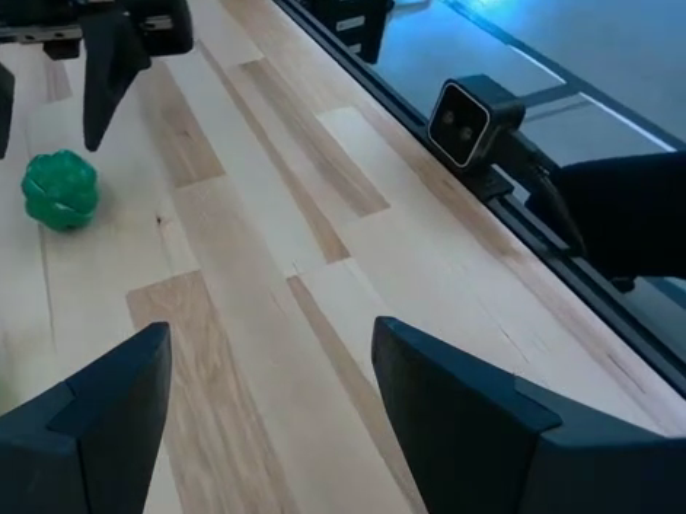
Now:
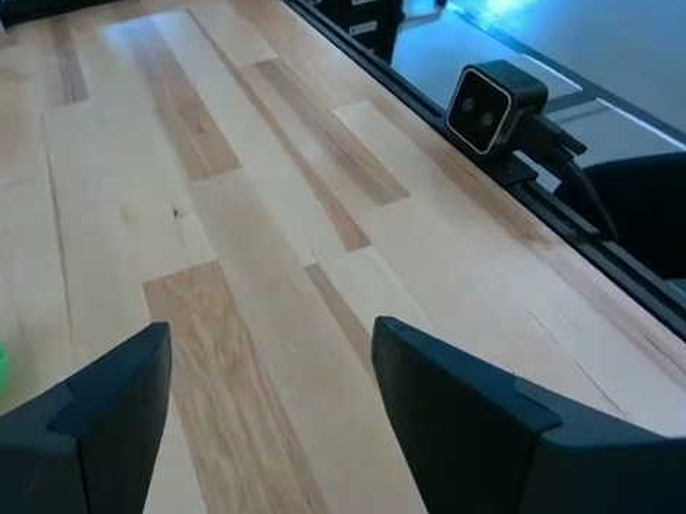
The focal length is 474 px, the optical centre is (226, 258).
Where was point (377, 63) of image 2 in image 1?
[363, 67]
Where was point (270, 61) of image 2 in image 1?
[255, 62]
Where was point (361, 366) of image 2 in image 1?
[338, 378]
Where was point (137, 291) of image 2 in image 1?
[120, 301]
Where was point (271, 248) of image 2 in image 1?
[253, 258]
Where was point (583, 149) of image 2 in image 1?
[556, 167]
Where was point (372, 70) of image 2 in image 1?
[357, 75]
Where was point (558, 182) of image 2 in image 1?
[530, 194]
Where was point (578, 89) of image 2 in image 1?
[562, 83]
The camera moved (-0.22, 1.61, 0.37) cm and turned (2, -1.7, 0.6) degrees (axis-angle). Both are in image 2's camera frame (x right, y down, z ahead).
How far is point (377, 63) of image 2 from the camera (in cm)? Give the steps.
Match in image 1: (363, 67)
Lens distortion: small
With the camera's turn undone = (363, 67) rotated by (-2, 1.7, -0.6) degrees = (375, 83)
Disparity in y = 83 − 63 = 20 px
Pixels from centre = 83 − 258 = -175 px
Depth = (focal length × move down − pixels from centre × move ahead) ÷ disparity = (474 × 1.61 − (-175) × 0.37) ÷ 20 = (763.14 − (-64.75)) ÷ 20 = 827.89 ÷ 20 = 41.4 cm
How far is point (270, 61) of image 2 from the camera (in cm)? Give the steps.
Match in image 1: (255, 62)
Lens distortion: small
With the camera's turn undone = (255, 62) rotated by (-2, 1.7, -0.6) degrees = (267, 80)
Disparity in y = 80 − 61 = 19 px
Pixels from centre = 80 − 258 = -178 px
Depth = (focal length × move down − pixels from centre × move ahead) ÷ disparity = (474 × 1.61 − (-178) × 0.37) ÷ 19 = (763.14 − (-65.86)) ÷ 19 = 829 ÷ 19 = 43.6 cm
